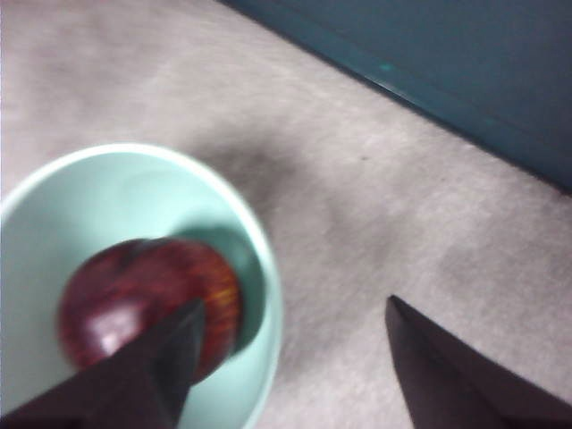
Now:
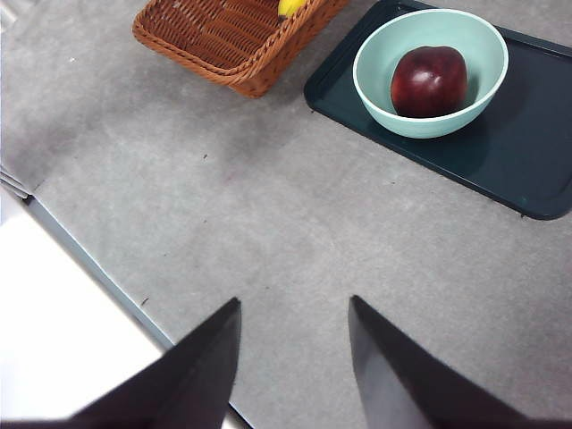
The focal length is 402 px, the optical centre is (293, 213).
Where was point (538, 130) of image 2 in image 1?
out of view
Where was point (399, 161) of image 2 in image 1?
[374, 108]
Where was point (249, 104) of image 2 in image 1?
out of view
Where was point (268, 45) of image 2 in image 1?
out of view
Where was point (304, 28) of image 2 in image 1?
out of view
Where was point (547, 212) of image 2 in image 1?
out of view
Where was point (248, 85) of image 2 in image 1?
out of view
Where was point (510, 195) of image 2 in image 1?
out of view
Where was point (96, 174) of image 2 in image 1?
out of view
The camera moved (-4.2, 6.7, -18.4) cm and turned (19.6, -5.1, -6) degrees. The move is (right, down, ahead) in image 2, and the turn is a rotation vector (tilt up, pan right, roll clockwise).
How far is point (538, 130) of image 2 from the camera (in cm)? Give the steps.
Same point in image 1: out of view, so can't triangulate
Estimated depth ≈ 33.8 cm
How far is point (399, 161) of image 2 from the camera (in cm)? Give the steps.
Same point in image 1: (374, 108)
Lens distortion: small
Corrected for the turn = (374, 108) rotated by (-19.6, 5.1, 6) degrees = (413, 258)
Disparity in y = 258 − 161 = 97 px
Pixels from centre = 258 − 213 = 45 px
Depth = (focal length × move down − pixels from centre × move ahead) ÷ disparity = (402 × 6.7 − 45 × (-18.4)) ÷ 97 = (2693.4 − (-828)) ÷ 97 = 3521.4 ÷ 97 = 36.3 cm
